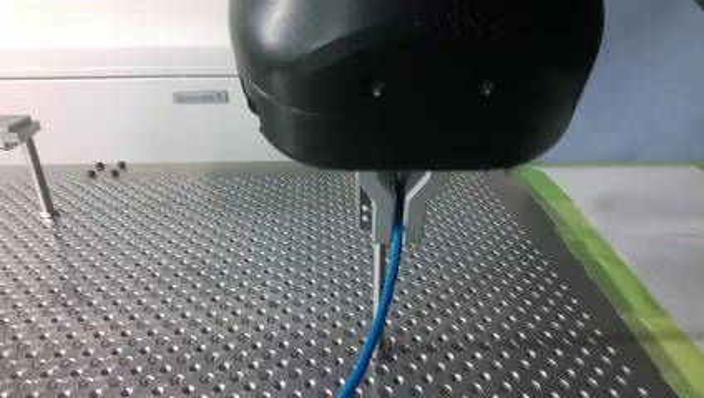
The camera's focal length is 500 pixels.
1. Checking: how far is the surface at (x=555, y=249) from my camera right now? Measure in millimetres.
504 mm, roughly.
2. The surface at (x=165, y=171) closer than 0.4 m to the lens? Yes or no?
No
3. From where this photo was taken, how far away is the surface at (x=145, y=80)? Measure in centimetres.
109.1 cm.
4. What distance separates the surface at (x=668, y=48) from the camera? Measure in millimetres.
About 963 mm.
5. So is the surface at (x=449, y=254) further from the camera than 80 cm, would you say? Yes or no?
No
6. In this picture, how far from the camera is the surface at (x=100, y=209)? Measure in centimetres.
Looks like 57.4 cm.
